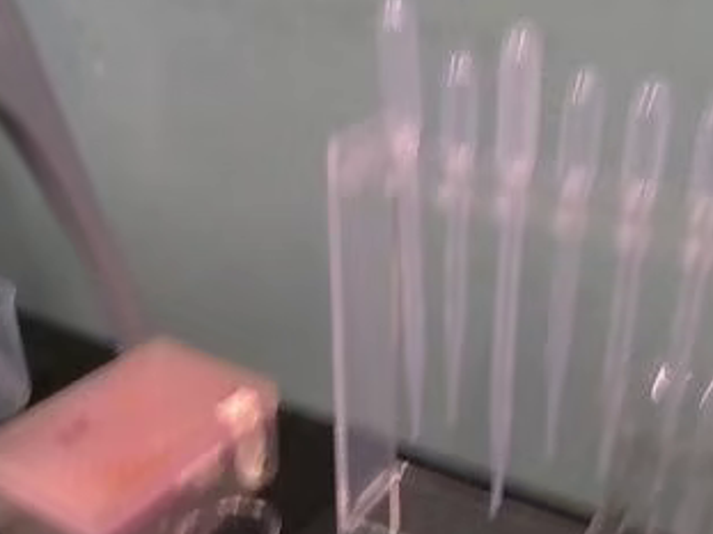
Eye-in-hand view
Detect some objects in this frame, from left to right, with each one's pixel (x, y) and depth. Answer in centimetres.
1. clear plastic pipette: [459, 106]; 32.7 cm
2. clear plastic pipette: [519, 69]; 30.7 cm
3. clear plastic pipette: [583, 111]; 30.6 cm
4. clear plastic pipette: [649, 111]; 29.1 cm

